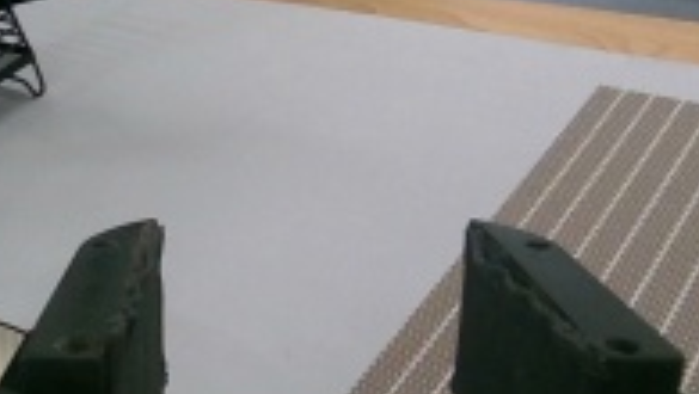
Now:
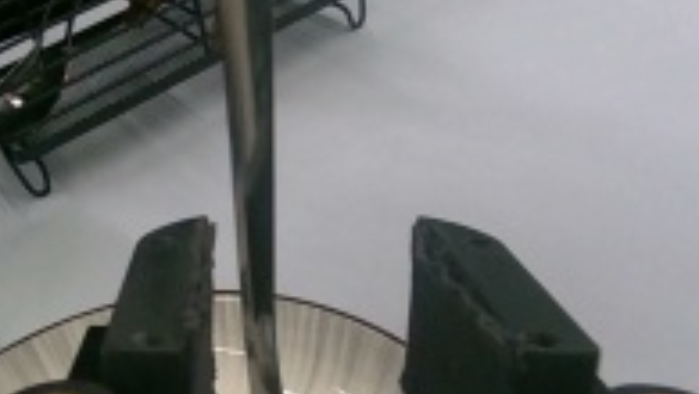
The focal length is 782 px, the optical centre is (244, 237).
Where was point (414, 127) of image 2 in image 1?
[80, 167]
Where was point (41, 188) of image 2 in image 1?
out of view
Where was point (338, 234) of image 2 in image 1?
[14, 265]
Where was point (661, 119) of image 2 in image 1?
[267, 126]
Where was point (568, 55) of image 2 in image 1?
[205, 88]
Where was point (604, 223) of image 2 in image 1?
[217, 213]
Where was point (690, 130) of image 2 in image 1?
[286, 130]
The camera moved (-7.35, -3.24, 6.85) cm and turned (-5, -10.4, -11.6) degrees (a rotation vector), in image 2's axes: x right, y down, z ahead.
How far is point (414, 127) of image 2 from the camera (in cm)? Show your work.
Match in image 1: (80, 167)
Lens distortion: small
With the camera's turn undone = (80, 167) rotated by (5, 10.4, 11.6) degrees = (246, 83)
Parallax in x = 246 - 414 = -168 px
Pixels from centre = 246 - 244 = 2 px
Depth = (focal length * move right - pixels from centre * move ahead) / parallax = (782 * (-7.35) - 2 * 6.85) / (-168) = (-5747.7 - 13.7) / (-168) = -5761.4 / (-168) = 34.3 cm
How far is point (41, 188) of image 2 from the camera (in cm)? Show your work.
Match in image 1: out of view, so can't triangulate
Depth ~ 35.7 cm
